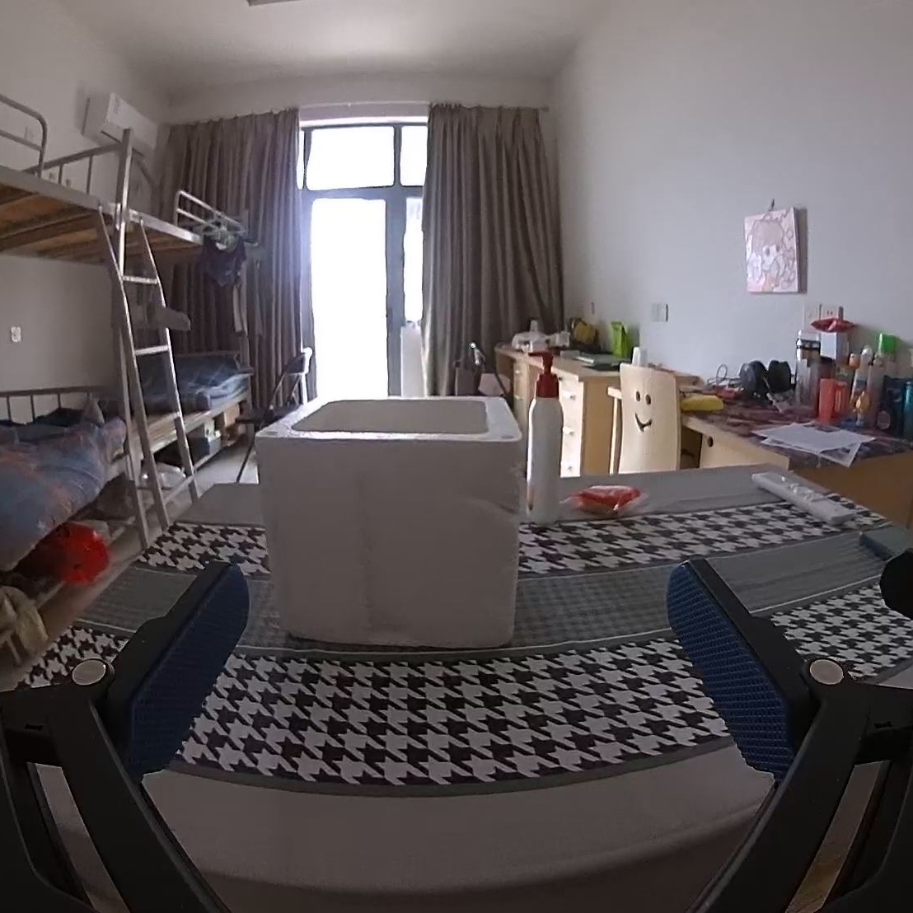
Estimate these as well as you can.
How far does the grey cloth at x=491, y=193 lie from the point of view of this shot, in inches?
Its depth is about 150.9 inches.
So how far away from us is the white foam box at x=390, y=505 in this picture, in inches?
Roughly 12.9 inches.
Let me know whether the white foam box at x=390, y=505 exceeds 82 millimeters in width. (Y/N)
Y
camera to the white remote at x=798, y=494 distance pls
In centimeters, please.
Close to 58.2 centimeters.
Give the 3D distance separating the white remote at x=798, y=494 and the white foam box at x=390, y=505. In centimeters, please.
Best guess: 57.6 centimeters.
